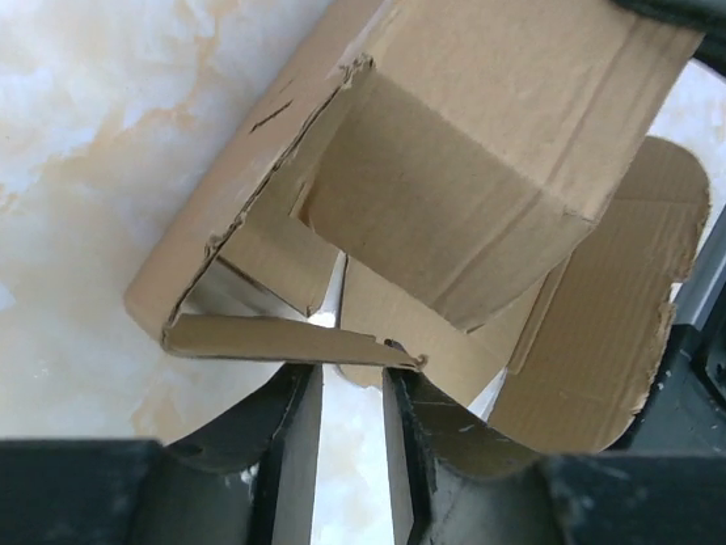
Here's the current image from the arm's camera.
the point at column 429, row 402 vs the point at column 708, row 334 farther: the point at column 708, row 334
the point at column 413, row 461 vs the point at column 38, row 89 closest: the point at column 413, row 461
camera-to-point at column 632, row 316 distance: 23 cm
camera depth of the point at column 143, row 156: 18 cm
